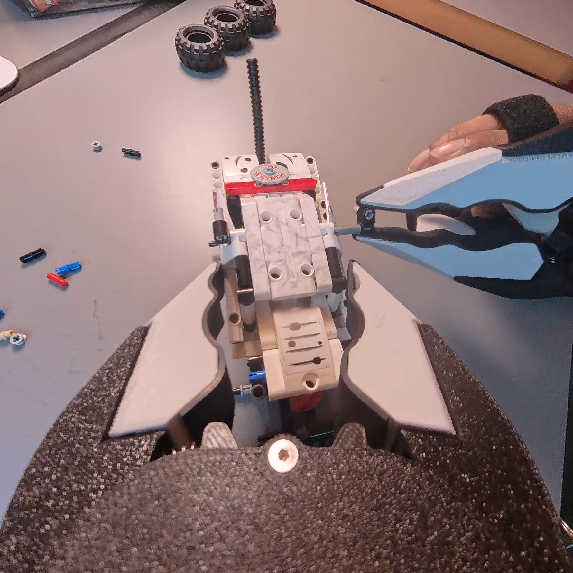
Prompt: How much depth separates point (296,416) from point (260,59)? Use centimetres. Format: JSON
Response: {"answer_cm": 18.3}

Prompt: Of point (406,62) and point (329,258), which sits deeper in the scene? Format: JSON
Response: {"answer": "point (406,62)"}

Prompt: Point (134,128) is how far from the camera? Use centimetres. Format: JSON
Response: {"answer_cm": 27.2}

